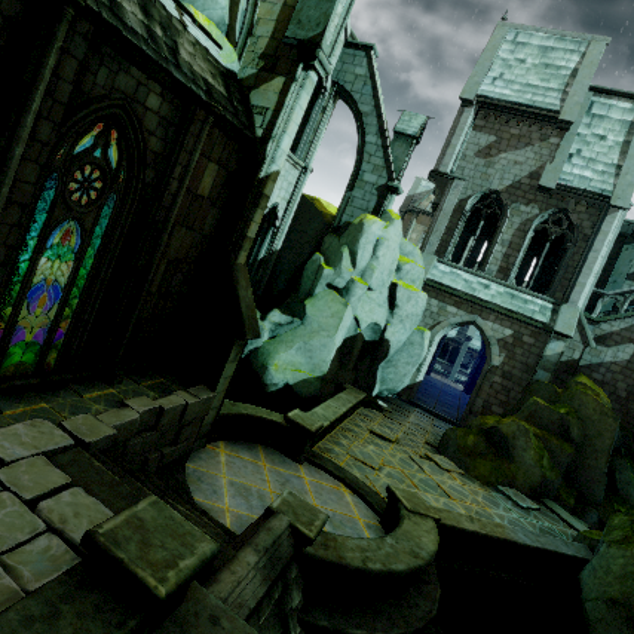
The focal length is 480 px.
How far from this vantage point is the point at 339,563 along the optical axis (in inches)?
332

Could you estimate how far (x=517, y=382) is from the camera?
24.6m

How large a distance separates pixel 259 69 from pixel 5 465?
9.49m

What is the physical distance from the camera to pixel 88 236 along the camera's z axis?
7436 millimetres

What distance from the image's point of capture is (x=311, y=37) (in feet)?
33.0

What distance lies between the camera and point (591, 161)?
24.6m

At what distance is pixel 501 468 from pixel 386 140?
46.0 ft

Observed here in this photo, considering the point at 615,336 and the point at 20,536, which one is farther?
the point at 615,336

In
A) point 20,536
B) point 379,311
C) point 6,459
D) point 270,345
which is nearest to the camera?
point 20,536

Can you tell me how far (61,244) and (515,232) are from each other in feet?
73.5

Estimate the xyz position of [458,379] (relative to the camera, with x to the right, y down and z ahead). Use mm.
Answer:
(13122, 5612, 48782)

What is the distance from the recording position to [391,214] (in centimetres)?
2146

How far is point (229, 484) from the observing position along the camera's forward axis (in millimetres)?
10816

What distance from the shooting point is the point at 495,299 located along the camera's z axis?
24.7 meters

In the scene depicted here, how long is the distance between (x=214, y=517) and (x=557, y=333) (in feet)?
63.7

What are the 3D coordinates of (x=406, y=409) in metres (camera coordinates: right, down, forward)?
(4.13, 4.29, 24.54)

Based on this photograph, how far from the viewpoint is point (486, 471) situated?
18.7 metres

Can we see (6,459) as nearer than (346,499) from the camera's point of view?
Yes

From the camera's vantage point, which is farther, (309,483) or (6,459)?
(309,483)

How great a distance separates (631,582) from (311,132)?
19310 mm

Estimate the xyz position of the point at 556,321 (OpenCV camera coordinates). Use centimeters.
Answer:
(1089, 1, 2388)

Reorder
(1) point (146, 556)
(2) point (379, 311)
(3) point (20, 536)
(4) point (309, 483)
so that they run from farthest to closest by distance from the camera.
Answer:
(2) point (379, 311) → (4) point (309, 483) → (3) point (20, 536) → (1) point (146, 556)

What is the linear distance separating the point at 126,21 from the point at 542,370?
23.0m
